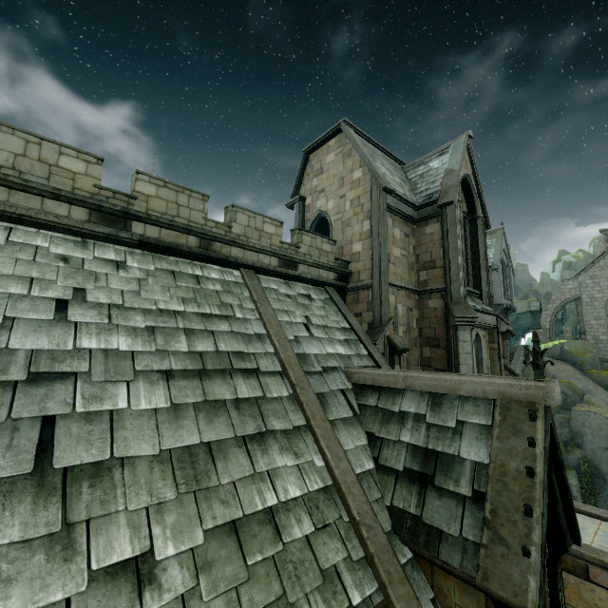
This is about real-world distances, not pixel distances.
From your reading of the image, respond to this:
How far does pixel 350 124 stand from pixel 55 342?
1560 centimetres

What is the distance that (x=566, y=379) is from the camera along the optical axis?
2961 cm

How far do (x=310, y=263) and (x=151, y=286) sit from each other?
645 centimetres

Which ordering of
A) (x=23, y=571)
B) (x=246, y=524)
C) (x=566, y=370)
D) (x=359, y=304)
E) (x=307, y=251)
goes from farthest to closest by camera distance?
(x=566, y=370)
(x=359, y=304)
(x=307, y=251)
(x=246, y=524)
(x=23, y=571)

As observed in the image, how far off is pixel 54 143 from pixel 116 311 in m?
4.68

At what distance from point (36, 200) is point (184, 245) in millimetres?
3498

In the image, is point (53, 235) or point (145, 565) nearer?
point (145, 565)

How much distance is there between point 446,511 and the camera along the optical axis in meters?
5.79

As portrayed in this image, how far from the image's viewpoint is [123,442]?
490 cm

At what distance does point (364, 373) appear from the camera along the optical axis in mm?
8797

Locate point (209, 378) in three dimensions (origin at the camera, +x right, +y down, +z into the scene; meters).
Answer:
(-2.08, 1.64, 6.68)

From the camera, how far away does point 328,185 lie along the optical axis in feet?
53.1

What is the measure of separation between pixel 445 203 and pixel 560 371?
2808 cm

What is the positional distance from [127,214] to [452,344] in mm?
12498

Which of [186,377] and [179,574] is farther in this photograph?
[186,377]

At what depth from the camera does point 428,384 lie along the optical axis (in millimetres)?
7301

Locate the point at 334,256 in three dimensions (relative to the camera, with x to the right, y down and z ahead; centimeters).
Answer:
(140, -217, 1376)

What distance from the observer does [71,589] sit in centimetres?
352

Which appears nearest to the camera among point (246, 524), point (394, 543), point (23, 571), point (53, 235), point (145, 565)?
point (23, 571)

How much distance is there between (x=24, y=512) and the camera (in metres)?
3.77

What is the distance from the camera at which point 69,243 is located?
7.50 metres

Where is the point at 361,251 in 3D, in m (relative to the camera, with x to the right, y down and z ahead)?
(2.63, -2.41, 13.89)

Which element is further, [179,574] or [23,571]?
[179,574]
